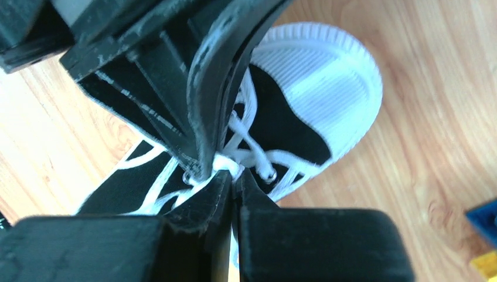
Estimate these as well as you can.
Is the yellow block near [483, 262] within a radius of 0.082 m around the gripper fingertips? Answer yes or no.

no

From this vantage point, how far off is the blue block near [482, 215], in metres?

approximately 0.172 m

how much to nudge the hand left or right for the blue block near [482, 215]
In metres, please.

right: 0.169 m

